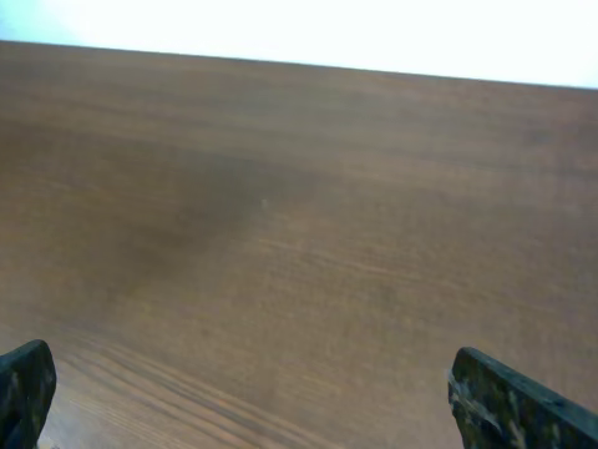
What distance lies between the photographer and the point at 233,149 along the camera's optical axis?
1.523 ft

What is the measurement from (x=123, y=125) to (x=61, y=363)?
0.296m

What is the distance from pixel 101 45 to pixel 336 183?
42.9 centimetres

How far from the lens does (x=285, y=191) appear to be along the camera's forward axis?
43.1 cm

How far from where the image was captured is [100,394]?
0.361m

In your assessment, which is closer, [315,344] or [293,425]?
[293,425]

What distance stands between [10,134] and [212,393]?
1.528 feet

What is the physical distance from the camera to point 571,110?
0.430m

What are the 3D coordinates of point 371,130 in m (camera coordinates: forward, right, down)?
(0.450, 0.078, -0.102)

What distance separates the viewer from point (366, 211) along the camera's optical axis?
1.345 feet

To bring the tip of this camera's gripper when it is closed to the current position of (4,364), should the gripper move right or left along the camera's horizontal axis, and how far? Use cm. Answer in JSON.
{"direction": "left", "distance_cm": 4.8}

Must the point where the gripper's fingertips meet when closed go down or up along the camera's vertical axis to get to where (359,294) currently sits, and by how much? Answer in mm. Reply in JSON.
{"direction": "down", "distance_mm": 29}

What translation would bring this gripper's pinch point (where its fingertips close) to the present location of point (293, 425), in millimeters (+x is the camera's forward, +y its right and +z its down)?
(240, 5, 132)

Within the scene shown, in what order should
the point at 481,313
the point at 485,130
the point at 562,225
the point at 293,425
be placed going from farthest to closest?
the point at 485,130, the point at 562,225, the point at 481,313, the point at 293,425

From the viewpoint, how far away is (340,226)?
16.00 inches

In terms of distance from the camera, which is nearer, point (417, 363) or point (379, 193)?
point (417, 363)

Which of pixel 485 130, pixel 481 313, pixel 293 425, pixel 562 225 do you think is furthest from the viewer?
pixel 485 130

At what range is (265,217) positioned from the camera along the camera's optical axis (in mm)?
421

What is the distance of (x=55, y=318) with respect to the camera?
400 millimetres

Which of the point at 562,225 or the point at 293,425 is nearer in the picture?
the point at 293,425

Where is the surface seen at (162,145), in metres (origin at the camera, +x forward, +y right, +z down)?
(0.481, -0.168, -0.097)

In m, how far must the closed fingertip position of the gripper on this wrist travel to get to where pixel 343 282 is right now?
0.292

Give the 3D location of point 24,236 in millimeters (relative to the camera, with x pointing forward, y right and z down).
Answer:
(450, -329, 14)

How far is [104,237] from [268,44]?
303 mm

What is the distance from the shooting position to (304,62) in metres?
0.505

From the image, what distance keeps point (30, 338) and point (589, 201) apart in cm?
55.6

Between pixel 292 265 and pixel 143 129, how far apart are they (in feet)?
0.883
